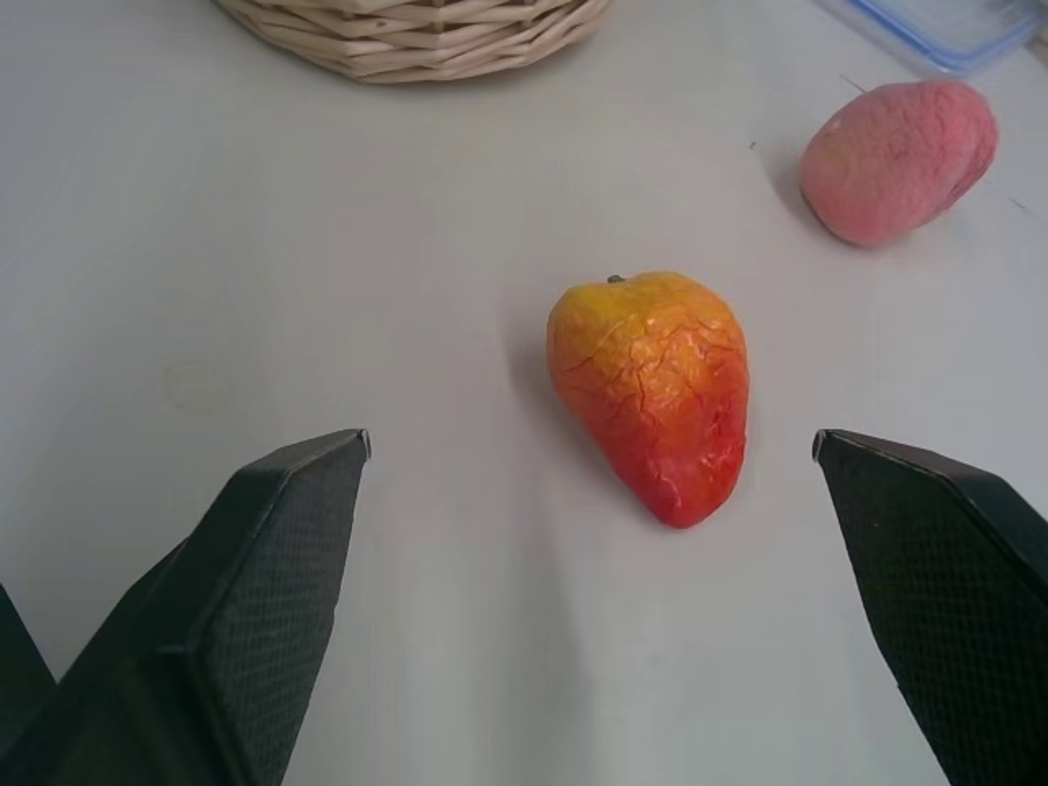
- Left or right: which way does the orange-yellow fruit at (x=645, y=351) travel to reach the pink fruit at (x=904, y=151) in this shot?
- Right.
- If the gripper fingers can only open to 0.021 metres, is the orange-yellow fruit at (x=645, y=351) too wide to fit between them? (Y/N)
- Y.
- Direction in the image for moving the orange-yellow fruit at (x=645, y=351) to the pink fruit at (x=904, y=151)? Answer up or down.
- Up.
